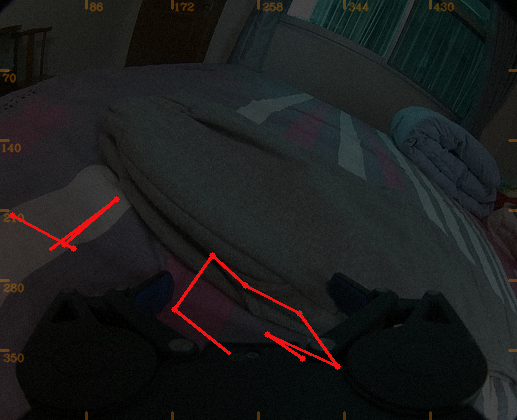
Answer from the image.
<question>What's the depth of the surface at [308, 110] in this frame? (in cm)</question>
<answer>62.7cm.</answer>
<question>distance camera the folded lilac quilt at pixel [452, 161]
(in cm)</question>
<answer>67.5cm.</answer>
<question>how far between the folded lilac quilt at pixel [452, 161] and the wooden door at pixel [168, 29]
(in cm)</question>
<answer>206.9cm.</answer>
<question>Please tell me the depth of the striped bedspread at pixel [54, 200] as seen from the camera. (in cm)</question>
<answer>12.4cm.</answer>
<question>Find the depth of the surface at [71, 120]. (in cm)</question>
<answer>19.4cm.</answer>
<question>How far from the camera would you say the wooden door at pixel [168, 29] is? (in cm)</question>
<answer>137.3cm.</answer>
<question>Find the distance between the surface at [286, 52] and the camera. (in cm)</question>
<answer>135.2cm.</answer>
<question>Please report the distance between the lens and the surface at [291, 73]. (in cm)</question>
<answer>142.4cm.</answer>
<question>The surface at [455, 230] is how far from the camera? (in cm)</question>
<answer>39.0cm.</answer>
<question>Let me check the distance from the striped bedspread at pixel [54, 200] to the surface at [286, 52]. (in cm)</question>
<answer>171.1cm.</answer>
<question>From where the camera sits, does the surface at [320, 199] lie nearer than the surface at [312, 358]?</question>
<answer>No.</answer>
